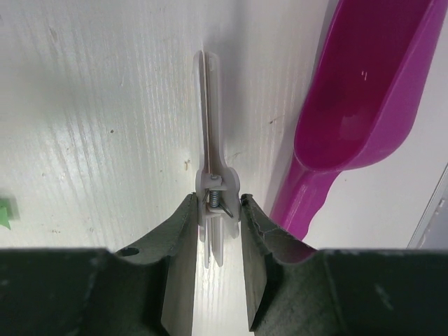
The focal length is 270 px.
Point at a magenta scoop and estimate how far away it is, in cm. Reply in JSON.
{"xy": [360, 108], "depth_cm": 13.3}
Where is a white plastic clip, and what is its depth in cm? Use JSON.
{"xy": [217, 180], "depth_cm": 15.0}
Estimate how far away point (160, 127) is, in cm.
16.5
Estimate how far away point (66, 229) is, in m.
0.192
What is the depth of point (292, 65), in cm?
15.7
